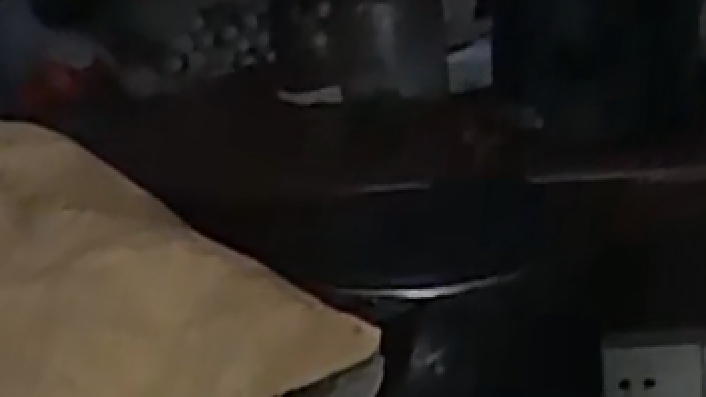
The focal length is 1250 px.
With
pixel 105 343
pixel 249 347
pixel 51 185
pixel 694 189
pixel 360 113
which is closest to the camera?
pixel 249 347

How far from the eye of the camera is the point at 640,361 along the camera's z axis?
0.80 meters

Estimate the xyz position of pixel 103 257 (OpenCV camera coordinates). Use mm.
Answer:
(-103, 25, 517)

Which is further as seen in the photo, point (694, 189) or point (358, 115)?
point (358, 115)

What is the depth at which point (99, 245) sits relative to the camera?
1.739ft

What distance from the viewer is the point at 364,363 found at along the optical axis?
41.3 cm

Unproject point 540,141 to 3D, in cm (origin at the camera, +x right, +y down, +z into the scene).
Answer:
(11.7, -3.5, 78.0)

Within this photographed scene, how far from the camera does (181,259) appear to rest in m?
0.49

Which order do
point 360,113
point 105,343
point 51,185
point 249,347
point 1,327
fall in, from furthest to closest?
point 360,113 → point 51,185 → point 1,327 → point 105,343 → point 249,347

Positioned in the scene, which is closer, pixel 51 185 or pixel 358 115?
pixel 51 185

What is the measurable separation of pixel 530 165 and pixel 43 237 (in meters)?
0.33

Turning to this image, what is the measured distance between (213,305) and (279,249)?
30.8 cm

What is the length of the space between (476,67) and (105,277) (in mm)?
742

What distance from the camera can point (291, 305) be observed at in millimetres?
439

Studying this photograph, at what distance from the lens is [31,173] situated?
0.64 meters

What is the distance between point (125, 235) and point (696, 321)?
40.5cm

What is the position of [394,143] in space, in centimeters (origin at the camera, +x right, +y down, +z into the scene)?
(3.3, -4.4, 100.6)

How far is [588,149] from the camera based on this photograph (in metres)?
0.81

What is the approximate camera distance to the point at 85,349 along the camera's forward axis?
48.6cm

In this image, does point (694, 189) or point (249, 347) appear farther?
point (694, 189)

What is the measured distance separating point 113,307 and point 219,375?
0.08 meters

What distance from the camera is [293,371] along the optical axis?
1.357 feet

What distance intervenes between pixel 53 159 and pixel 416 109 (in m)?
0.34
